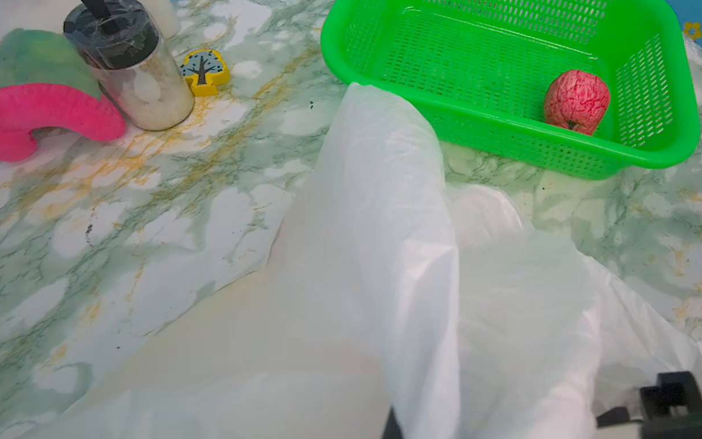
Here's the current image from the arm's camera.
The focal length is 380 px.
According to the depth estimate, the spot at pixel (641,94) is 15.2 inches from the camera.
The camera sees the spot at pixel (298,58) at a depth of 18.8 inches.
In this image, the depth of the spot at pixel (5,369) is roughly 14.1 inches.
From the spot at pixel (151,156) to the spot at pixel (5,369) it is 7.4 inches.
